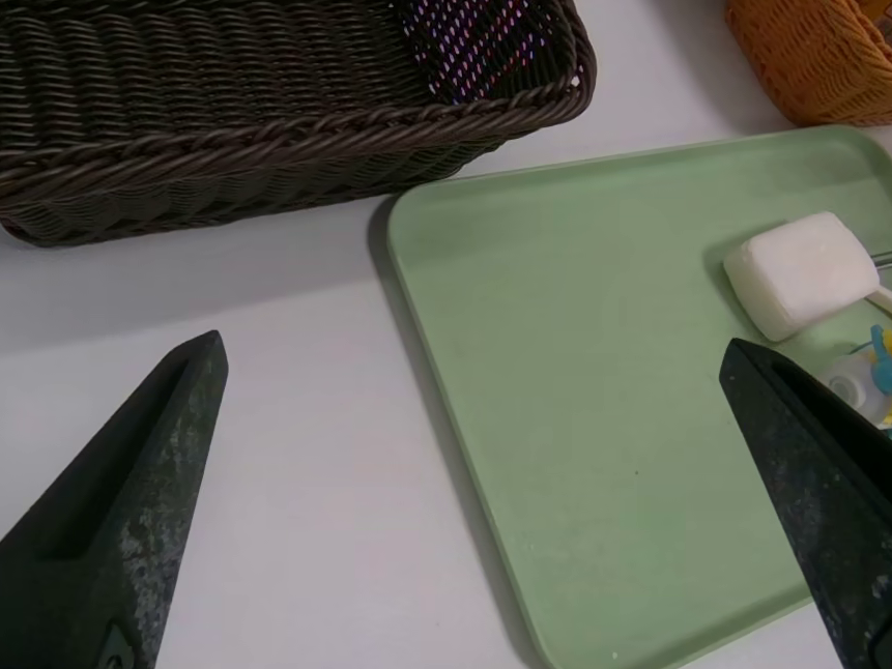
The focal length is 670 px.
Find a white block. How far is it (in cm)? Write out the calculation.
Pixel: (800, 270)
Edge pixels: (779, 227), (824, 318)
Size in pixels = sqrt((824 - 779)^2 + (318 - 227)^2) = 102 px
Physical size ≈ 5.9 cm
Distance = focal length * physical size / size in pixels = 670 * 5.9 / 102 = 38.8 cm
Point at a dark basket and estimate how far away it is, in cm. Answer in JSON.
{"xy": [101, 120], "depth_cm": 33.0}
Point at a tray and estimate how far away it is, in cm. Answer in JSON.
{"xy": [570, 296], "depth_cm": 37.1}
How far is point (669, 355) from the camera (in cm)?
37.2
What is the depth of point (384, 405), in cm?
32.4
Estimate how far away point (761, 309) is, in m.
0.380
